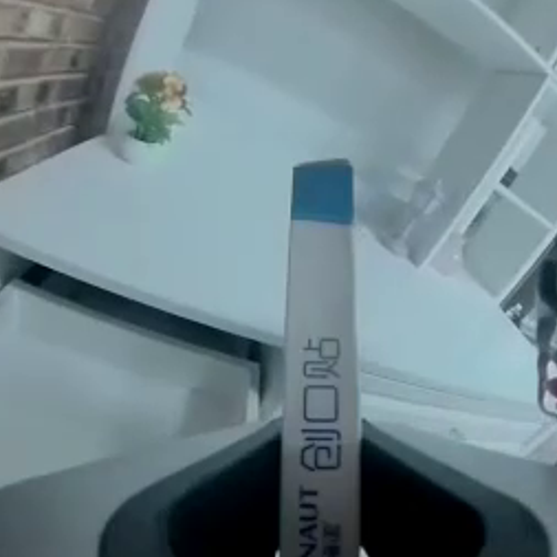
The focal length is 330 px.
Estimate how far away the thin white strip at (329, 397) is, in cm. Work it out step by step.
True size ≈ 2.2 cm
Endpoints: (285, 397), (359, 397)
Size in pixels = 359 − 285 = 74 px
Distance from the camera = focal length × true size ÷ size in pixels = 330 × 2.2 ÷ 74 = 9.8 cm
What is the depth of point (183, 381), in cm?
42.2
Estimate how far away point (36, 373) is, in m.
0.324
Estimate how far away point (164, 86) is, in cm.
49.5
